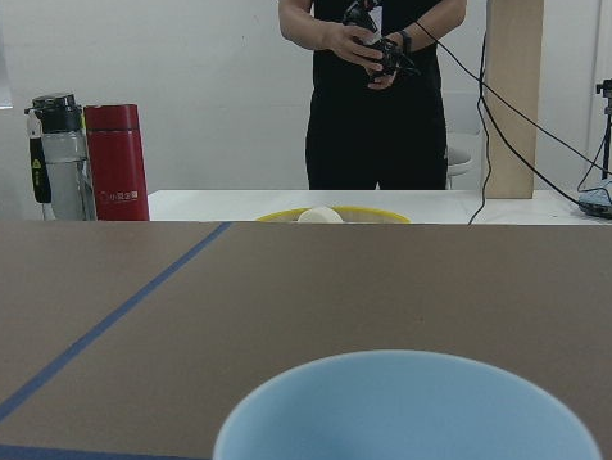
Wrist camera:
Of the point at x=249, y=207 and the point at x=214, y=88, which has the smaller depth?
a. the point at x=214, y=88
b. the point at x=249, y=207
b
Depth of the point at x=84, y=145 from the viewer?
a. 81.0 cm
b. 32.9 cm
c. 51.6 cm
a
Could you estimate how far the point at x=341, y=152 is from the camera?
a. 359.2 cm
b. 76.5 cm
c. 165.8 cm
c
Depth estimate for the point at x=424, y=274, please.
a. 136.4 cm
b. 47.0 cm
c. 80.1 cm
b
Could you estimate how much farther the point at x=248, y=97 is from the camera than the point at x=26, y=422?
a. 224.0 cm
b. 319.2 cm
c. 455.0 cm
a
